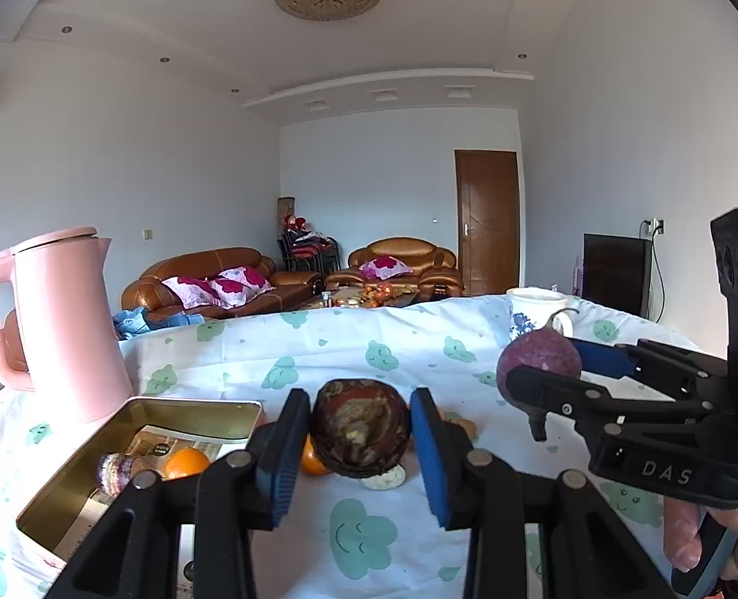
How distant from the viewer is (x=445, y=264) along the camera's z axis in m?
3.902

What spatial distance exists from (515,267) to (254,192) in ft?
12.221

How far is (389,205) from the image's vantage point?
436.2cm

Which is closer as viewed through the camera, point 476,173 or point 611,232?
point 611,232

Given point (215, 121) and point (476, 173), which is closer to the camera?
point (215, 121)

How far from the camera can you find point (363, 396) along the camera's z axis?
0.114 meters

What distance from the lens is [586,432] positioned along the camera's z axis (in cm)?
10.0

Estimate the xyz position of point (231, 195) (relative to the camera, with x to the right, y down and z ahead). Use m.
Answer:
(-1.671, -1.289, 3.566)

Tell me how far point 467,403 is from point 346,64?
3.831 m

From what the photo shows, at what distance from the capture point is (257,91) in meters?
3.270

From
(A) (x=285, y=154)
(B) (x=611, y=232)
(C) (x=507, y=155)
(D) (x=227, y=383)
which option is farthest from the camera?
(A) (x=285, y=154)

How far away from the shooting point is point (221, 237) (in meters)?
3.417

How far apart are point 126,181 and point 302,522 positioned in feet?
9.991

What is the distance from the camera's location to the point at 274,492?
2.62 inches

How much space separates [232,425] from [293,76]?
403.4 cm

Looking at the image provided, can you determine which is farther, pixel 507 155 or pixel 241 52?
pixel 507 155

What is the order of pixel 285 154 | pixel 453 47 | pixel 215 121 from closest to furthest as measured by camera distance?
pixel 453 47 → pixel 215 121 → pixel 285 154

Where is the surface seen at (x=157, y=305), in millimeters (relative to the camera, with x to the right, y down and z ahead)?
(-1602, 28, 2076)

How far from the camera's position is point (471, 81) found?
3093 mm

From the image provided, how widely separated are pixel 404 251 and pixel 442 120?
203.3 cm

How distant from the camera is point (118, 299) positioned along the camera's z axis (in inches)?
82.46

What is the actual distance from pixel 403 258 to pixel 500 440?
3.757 meters

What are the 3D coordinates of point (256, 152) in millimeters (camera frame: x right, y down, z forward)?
(-1552, -2065, 3992)
